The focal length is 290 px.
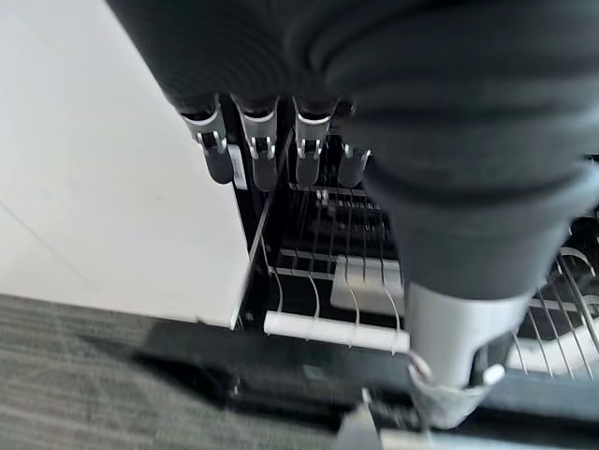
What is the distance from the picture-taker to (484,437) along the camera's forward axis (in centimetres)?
21.9

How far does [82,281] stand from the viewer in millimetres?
578

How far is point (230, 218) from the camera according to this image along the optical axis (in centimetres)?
36.9

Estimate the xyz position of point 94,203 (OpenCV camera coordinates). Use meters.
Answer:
(-0.278, -0.051, 0.387)

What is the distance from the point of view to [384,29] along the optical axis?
43 millimetres

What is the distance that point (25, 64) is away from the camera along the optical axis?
253 mm

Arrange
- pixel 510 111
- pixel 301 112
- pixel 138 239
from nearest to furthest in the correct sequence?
pixel 510 111, pixel 301 112, pixel 138 239

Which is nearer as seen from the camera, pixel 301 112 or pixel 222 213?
pixel 301 112

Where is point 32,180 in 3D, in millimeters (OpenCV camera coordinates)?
(-349, -79, 371)

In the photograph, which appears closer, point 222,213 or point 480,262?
point 480,262

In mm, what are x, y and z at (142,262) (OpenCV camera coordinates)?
(-267, 34, 482)

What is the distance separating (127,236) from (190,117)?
0.38 metres

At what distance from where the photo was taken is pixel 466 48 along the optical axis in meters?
0.04

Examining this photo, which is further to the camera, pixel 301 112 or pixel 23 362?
pixel 23 362

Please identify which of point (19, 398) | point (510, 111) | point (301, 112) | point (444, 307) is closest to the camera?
point (510, 111)

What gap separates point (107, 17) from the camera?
216 millimetres

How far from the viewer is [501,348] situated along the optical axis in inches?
3.27

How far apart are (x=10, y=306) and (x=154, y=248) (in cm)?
70.2

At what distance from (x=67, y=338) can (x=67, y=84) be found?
0.75 meters

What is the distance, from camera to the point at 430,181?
5.2cm

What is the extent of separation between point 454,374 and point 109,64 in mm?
323

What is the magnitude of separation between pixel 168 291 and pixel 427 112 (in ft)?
1.93

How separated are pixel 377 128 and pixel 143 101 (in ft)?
0.93
